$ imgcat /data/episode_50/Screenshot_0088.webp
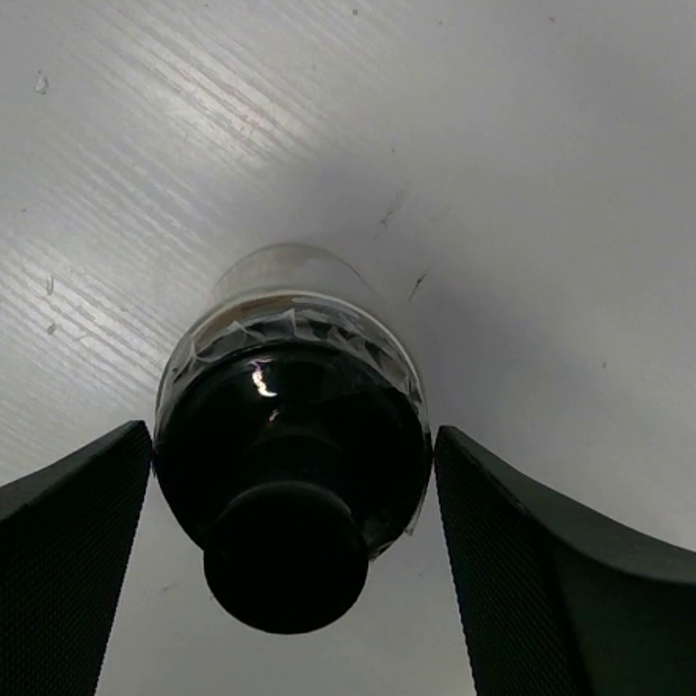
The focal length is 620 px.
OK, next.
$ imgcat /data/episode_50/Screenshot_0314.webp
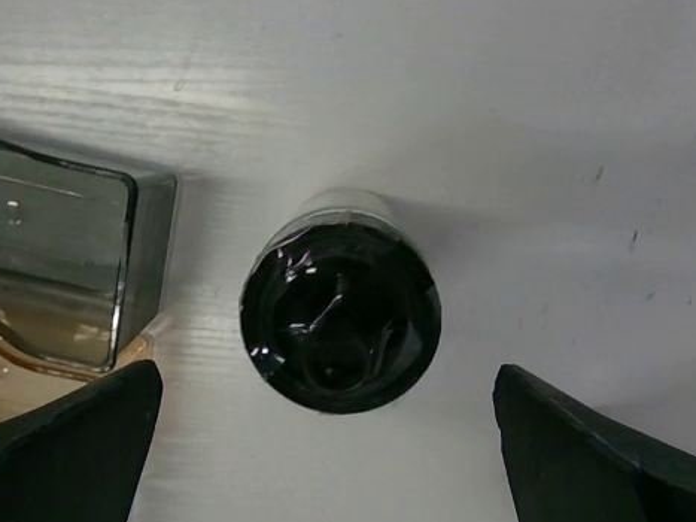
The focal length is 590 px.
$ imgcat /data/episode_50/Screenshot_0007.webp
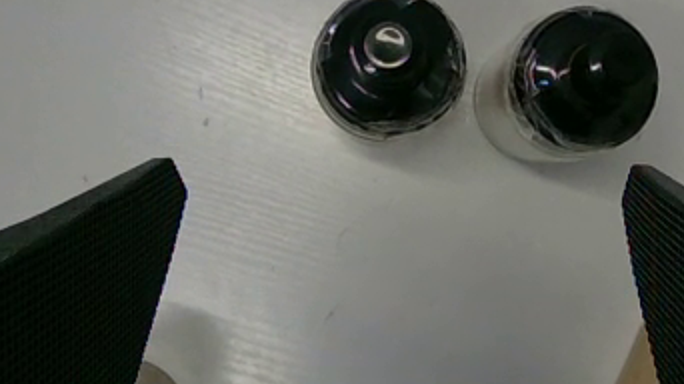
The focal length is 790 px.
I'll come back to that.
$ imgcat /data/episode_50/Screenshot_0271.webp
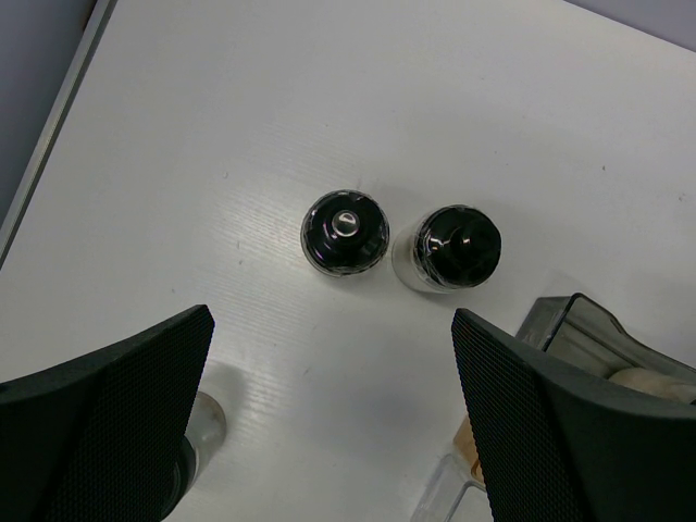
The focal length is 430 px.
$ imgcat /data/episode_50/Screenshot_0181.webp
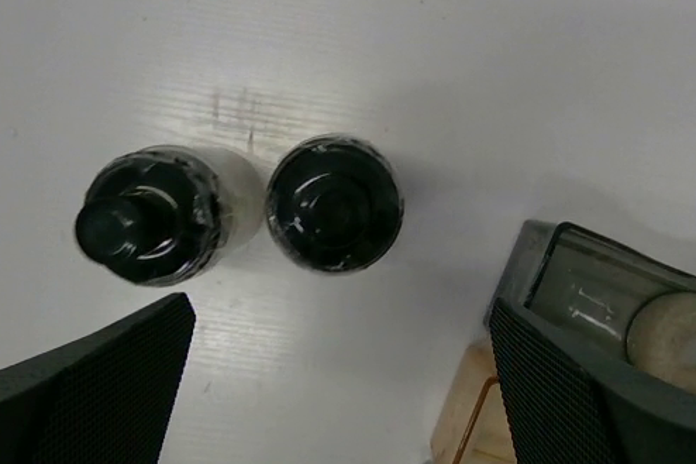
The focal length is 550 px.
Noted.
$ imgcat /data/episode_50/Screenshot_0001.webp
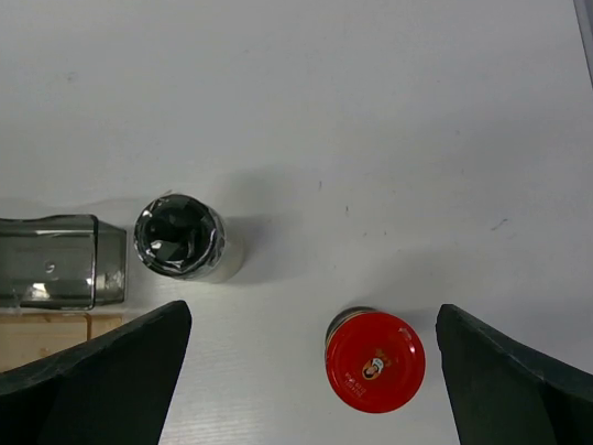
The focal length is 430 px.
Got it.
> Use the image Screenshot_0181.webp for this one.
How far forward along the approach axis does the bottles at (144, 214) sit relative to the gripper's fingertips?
5.2cm along the approach axis.
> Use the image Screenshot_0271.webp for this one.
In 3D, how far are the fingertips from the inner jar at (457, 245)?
Approximately 13.8cm.
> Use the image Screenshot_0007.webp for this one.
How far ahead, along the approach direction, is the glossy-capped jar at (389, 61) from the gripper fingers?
Looks like 10.2cm.
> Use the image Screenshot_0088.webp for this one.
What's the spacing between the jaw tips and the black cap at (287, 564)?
Close to 5.6cm.
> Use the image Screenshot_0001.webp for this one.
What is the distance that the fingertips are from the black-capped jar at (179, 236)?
roughly 19.2cm
